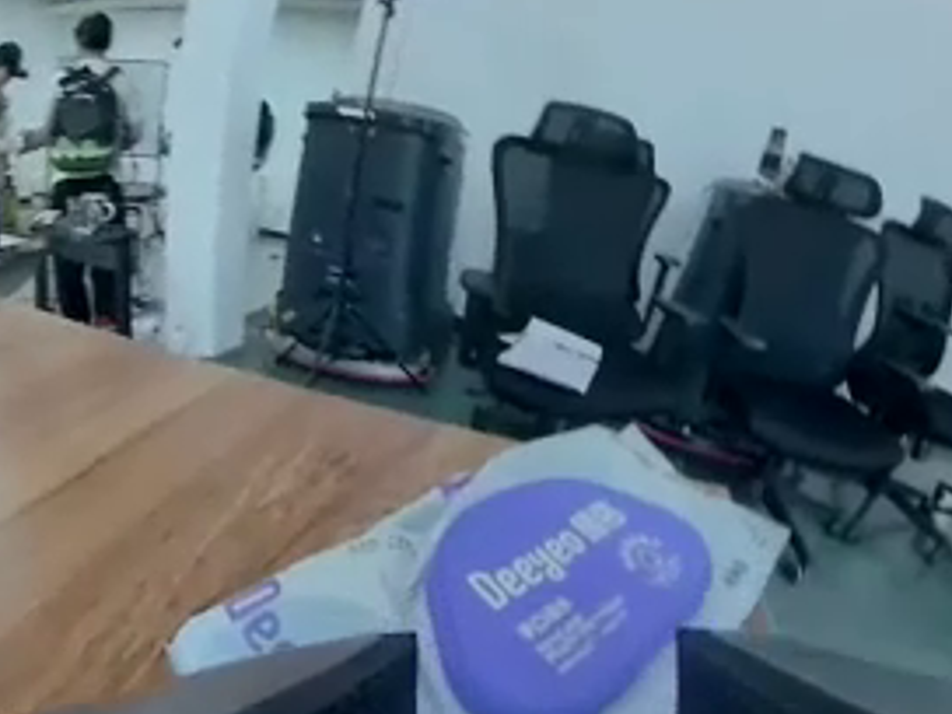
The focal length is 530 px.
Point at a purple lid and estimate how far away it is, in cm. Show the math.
Position in the image: (554, 582)
Edges: (464, 512), (639, 673)
Span in the image = sqrt((639 - 464)^2 + (673 - 512)^2) = 238 px
True span ≈ 7.8 cm
Distance = focal length * true span / span in the image = 530 * 7.8 / 238 = 17.4 cm
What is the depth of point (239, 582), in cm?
17.4
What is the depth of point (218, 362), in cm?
190.8
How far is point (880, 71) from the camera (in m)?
2.049
